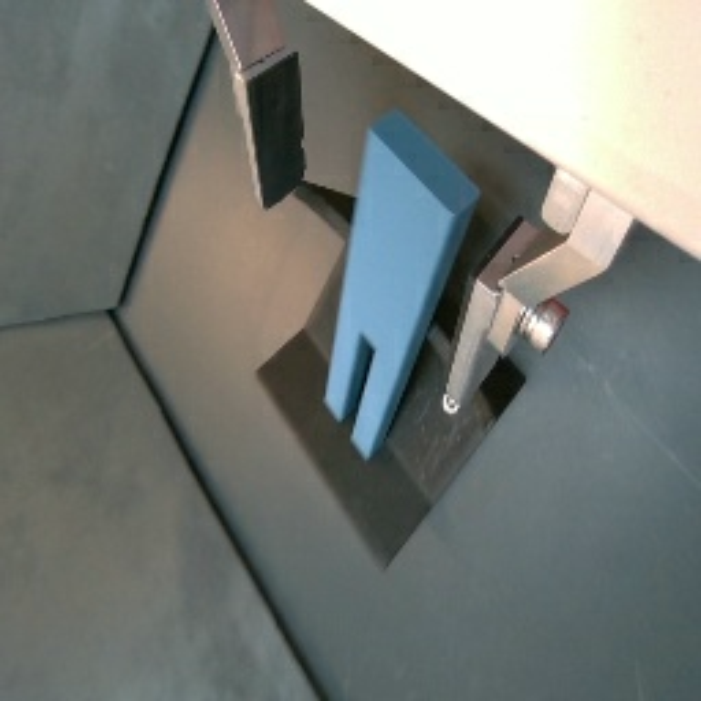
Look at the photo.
Along the viewing direction, how far away is the surface at [428, 250]?
a) 81 mm
b) 146 mm
-> b
what depth is the surface at [335, 223] at
a) 1732 mm
b) 205 mm
c) 850 mm
d) 417 mm
-> b
The surface at [666, 401] and the surface at [143, 308]: which one is nearer to the camera?
a) the surface at [143, 308]
b) the surface at [666, 401]
-> b
For this image, determine the depth of the surface at [234, 176].
a) 162 mm
b) 1230 mm
c) 318 mm
d) 626 mm
-> c
